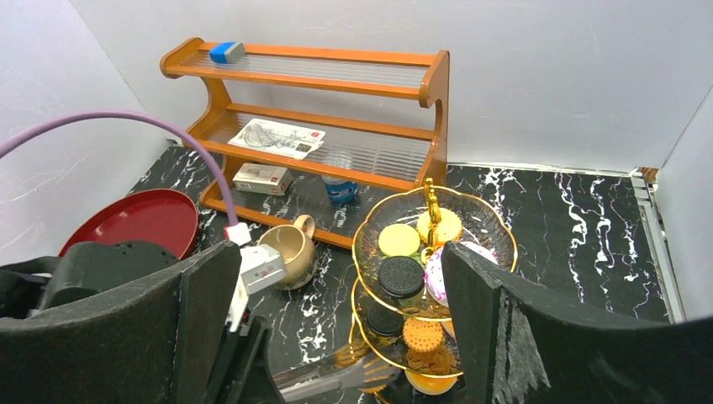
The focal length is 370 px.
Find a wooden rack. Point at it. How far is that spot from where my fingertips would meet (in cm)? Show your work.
Where the fingertips would meet: pixel (337, 249), depth: about 14.9 cm
Wooden rack: pixel (397, 155), depth: about 60.7 cm
Ahead = object depth - fingertip depth = 60.7 - 14.9 = 45.8 cm
Right of the fingertips: about 7.4 cm
Down from the fingertips: about -10.2 cm
Straight-line distance = sqrt(ahead^2 + right^2 + down^2) = sqrt(45.8^2 + 7.4^2 + (-10.2)^2) = 47.5 cm
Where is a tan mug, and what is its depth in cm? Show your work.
Location: (288, 237)
Opposite edges: (283, 225), (306, 282)
Apparent size = sqrt((306 - 283)^2 + (282 - 225)^2) = 61 px
Real size: about 10.5 cm
Distance from the camera = focal length * real size / apparent size = 370 * 10.5 / 61 = 63.7 cm
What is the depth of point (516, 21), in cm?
57.5
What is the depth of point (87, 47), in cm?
81.4
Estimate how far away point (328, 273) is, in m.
0.652
